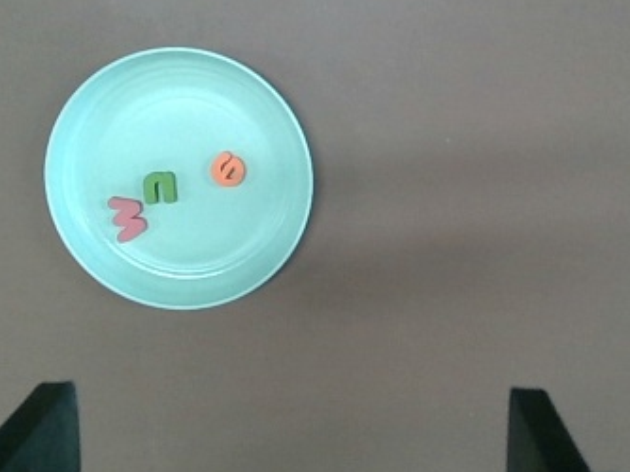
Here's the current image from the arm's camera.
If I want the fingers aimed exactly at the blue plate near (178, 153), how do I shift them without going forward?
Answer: 0.115 meters left, 0.001 meters up
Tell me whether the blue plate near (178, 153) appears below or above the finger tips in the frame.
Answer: Above
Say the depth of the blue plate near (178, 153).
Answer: About 0.559 meters
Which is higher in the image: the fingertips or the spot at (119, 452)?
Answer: The fingertips
